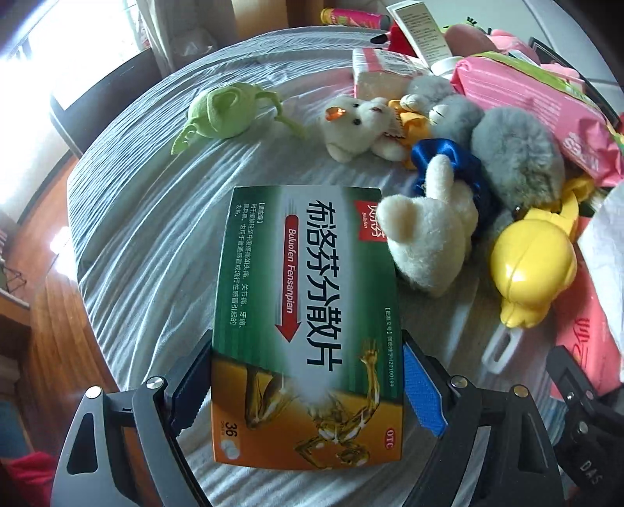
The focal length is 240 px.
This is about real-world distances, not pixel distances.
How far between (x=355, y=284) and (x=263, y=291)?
41 millimetres

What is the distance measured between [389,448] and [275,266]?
98mm

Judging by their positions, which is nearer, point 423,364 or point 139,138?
point 423,364

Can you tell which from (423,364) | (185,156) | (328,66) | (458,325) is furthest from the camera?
(328,66)

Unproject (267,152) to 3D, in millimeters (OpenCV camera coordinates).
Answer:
(-33, -92, 177)

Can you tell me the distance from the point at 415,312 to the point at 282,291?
0.073 meters

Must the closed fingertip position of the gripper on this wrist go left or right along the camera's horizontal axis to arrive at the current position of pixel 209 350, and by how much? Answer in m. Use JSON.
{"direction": "left", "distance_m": 0.042}

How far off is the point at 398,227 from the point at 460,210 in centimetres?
4.1

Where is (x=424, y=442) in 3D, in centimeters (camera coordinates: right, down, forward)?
(6.2, 9.4, 9.1)

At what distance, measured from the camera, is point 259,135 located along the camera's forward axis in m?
0.188

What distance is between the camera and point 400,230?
97mm

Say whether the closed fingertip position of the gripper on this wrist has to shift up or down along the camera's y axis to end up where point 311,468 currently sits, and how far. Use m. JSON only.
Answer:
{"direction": "down", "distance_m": 0.050}

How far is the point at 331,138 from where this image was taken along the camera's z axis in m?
0.158

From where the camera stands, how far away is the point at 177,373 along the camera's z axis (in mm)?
74

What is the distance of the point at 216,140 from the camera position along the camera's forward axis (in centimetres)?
19.3

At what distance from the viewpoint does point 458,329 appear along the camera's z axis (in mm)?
115

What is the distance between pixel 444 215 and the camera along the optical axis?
9.5 centimetres

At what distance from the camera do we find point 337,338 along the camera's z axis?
97 millimetres

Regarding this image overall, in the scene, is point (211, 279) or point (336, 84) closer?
point (211, 279)

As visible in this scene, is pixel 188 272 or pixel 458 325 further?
pixel 188 272

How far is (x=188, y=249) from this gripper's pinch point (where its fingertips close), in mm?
93

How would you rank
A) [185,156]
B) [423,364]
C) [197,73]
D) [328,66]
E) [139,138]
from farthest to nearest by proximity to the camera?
[197,73], [328,66], [139,138], [185,156], [423,364]

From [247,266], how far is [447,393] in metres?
0.098

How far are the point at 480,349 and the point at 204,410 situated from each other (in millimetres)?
160

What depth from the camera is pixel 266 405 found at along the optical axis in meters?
0.085

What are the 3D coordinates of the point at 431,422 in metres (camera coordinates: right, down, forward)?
(0.043, 0.054, 0.063)

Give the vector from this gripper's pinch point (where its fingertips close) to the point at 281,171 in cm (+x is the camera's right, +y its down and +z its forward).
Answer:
(-1.9, -10.5, 3.7)
